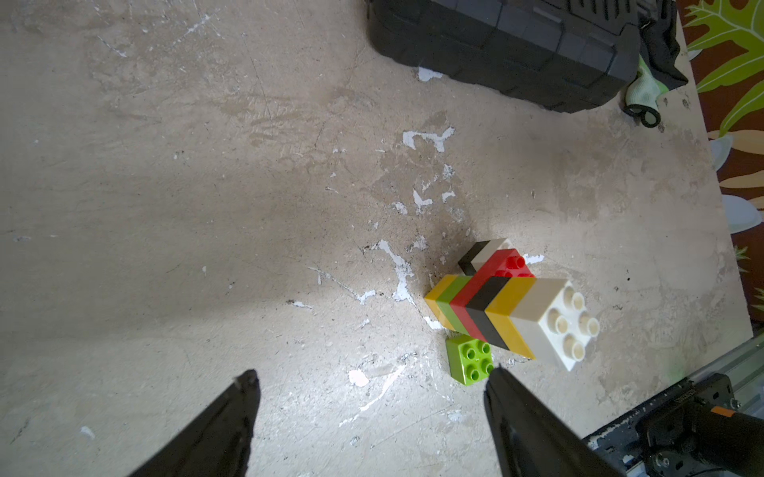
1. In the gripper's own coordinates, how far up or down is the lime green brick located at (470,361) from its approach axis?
4.1 in down
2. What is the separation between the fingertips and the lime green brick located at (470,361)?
6.3 in
